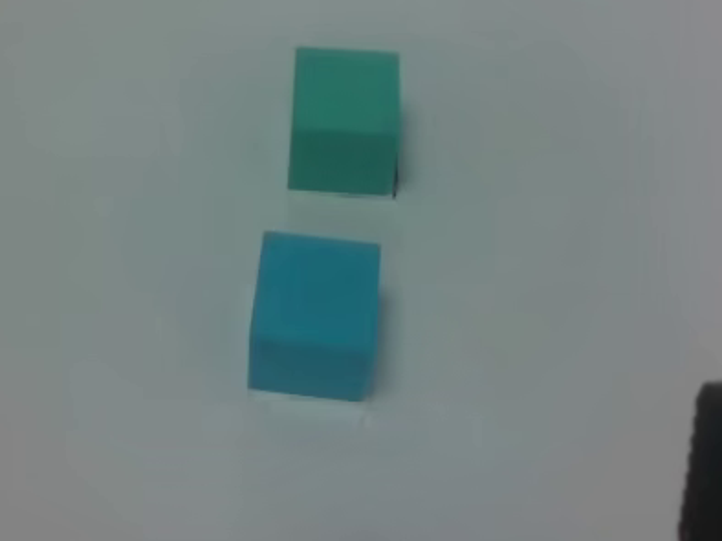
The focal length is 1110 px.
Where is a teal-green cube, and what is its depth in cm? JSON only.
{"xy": [343, 153], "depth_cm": 41.6}
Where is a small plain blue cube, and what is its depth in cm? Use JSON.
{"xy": [316, 309], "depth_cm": 35.9}
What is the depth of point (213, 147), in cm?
44.6
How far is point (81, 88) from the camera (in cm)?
46.2
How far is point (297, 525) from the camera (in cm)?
35.2
